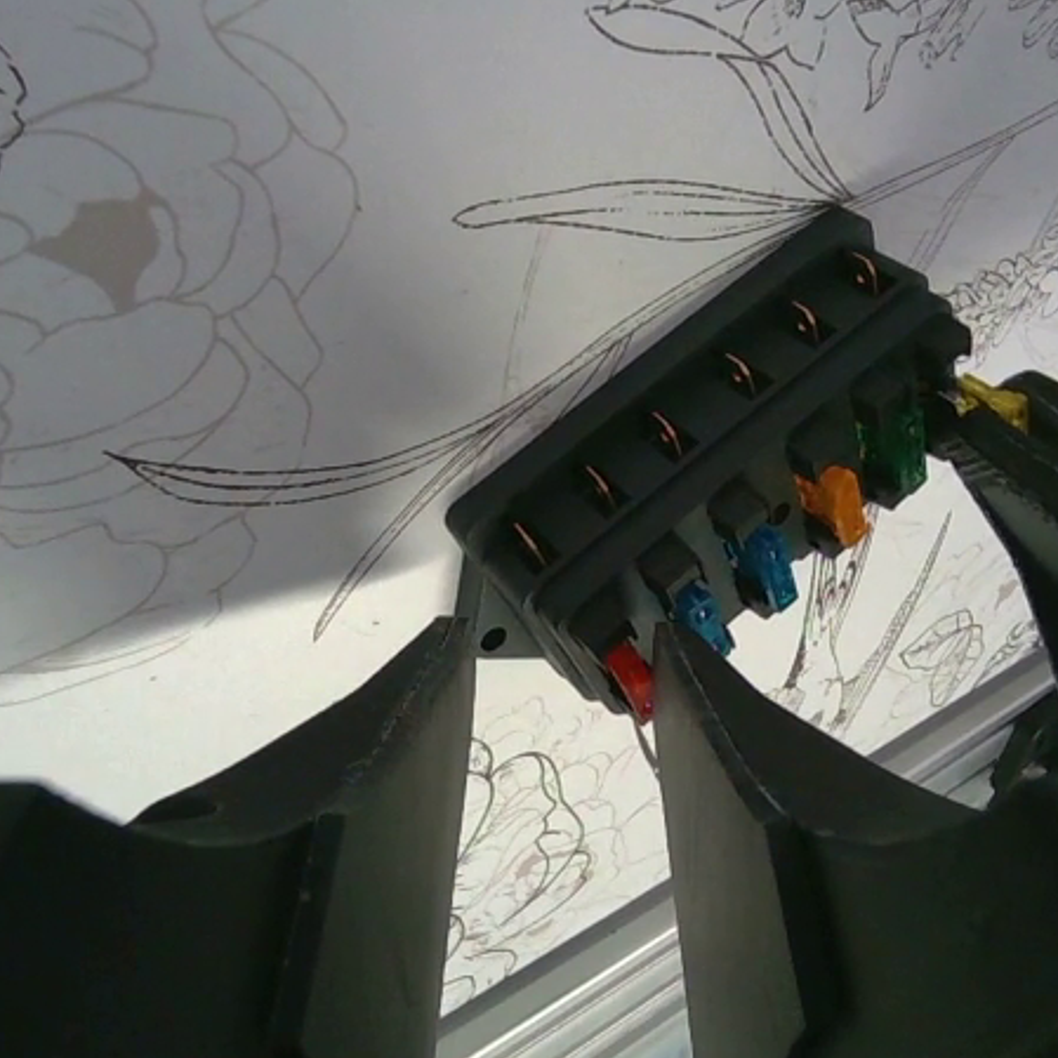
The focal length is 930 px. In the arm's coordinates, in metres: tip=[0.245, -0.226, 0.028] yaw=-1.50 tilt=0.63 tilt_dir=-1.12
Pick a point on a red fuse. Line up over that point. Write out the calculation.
Red fuse: pixel (627, 672)
Going straight down, the gripper lands at: (522, 625)
Error right in the picture ≈ 0.012 m
Error up in the picture ≈ -0.008 m
Picture right, in the arm's axes = (cos(yaw), sin(yaw)) = (cos(-1.50), sin(-1.50)) = (0.071, -0.997)
Picture up, in the arm's axes = (-sin(yaw), cos(yaw)) = (0.997, 0.071)
Move = error right * picture right + error up * picture up = 0.012 * (0.071, -0.997) + (-0.008) * (0.997, 0.071) = (-0.007, -0.013) m
New position = tip + move = (0.245, -0.226) + (-0.007, -0.013) = (0.238, -0.239) m
Length of the move = sqrt((-0.007)^2 + (-0.013)^2) = 0.015 m
Lined up before the move (within 0.02 m)? 0.015 < 0.02, so yes
